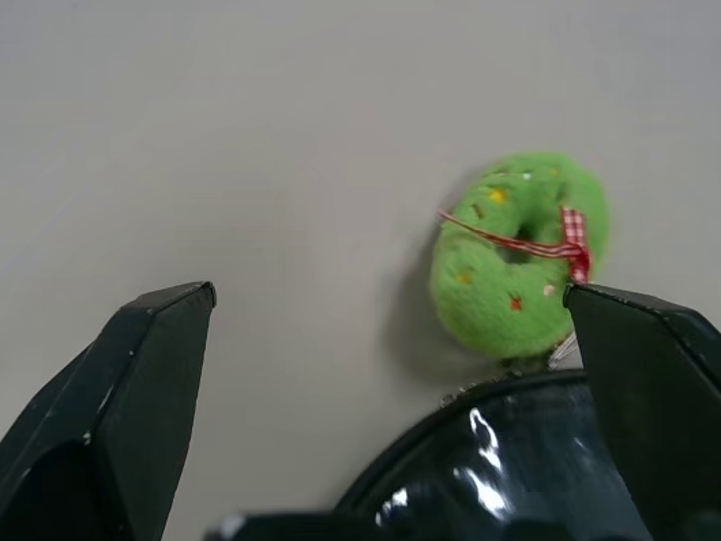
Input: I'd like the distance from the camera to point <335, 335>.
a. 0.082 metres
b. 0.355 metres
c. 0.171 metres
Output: c
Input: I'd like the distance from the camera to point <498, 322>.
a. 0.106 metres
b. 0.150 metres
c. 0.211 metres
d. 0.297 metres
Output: b
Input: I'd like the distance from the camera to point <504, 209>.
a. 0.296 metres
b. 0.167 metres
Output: b
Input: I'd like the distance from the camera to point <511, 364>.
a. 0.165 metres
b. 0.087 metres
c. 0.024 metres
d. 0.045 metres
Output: a
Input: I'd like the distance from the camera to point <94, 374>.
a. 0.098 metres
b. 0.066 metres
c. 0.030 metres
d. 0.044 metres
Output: b
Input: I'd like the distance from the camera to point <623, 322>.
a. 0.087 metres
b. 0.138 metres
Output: a
